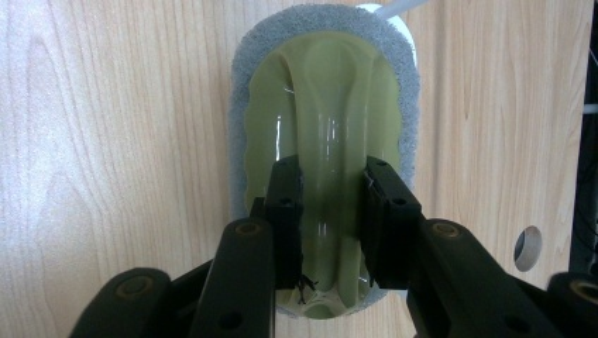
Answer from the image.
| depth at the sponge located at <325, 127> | 9.2 cm |
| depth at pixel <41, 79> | 13.6 cm |
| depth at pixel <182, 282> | 6.5 cm |
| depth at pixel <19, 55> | 13.2 cm |
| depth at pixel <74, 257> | 15.0 cm |
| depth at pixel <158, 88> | 15.7 cm |
